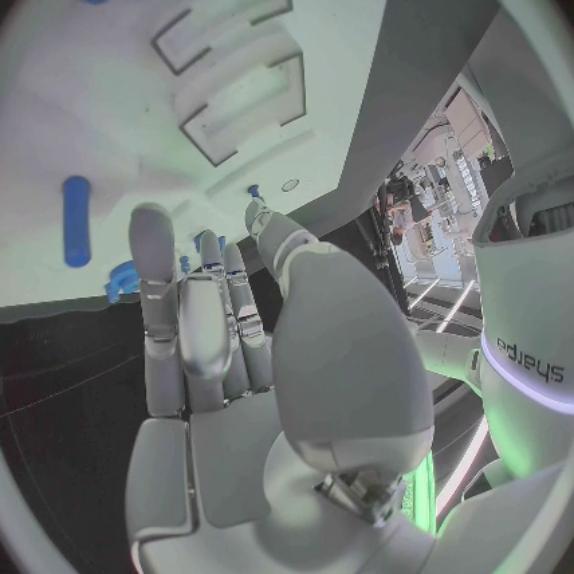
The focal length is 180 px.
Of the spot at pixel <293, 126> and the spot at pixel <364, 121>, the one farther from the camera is the spot at pixel <364, 121>.
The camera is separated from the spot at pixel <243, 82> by 65 mm.
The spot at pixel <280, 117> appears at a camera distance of 91 mm.
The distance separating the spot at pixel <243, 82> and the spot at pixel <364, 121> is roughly 148 mm.
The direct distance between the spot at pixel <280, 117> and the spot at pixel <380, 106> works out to 127 mm.
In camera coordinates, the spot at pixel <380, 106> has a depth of 136 mm.
